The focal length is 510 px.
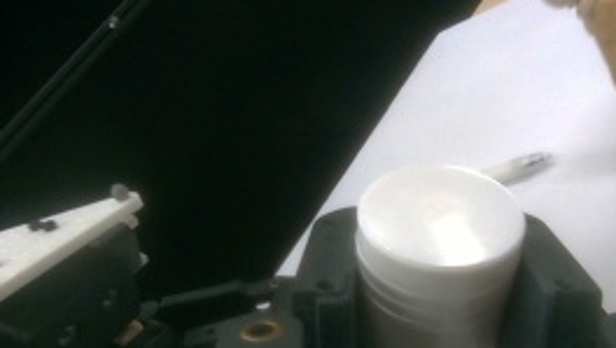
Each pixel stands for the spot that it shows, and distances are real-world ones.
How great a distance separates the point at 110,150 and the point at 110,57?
20.4 cm

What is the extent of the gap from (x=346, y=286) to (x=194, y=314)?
0.145 meters

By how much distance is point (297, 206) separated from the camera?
1.298 meters

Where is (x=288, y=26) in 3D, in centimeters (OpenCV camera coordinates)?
(-4.4, -37.0, 133.3)

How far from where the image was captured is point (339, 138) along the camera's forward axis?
135.3 centimetres

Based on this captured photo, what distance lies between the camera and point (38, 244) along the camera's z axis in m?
0.187

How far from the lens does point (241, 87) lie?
4.200 feet

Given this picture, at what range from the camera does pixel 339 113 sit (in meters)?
1.359

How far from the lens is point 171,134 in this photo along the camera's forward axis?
1214 mm

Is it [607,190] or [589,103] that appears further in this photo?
[589,103]

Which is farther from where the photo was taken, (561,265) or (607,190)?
(607,190)

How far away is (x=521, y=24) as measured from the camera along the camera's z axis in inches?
17.31

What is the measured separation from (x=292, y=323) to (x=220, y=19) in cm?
128.6

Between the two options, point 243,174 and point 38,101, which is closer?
point 38,101

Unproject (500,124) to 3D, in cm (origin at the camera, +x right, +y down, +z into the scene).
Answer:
(13.9, -3.6, 35.3)

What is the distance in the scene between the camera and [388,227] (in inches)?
3.17

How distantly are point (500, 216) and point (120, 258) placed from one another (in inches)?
6.31

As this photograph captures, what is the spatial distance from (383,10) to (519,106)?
115.0cm

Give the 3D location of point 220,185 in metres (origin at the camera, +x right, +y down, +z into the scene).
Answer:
(-0.201, 0.030, 1.242)

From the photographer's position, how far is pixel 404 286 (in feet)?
0.249

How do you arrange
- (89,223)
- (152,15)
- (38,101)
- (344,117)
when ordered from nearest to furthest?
(89,223) → (38,101) → (152,15) → (344,117)

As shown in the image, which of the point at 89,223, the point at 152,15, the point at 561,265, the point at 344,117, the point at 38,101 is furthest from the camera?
the point at 344,117

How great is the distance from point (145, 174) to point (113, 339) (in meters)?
1.034
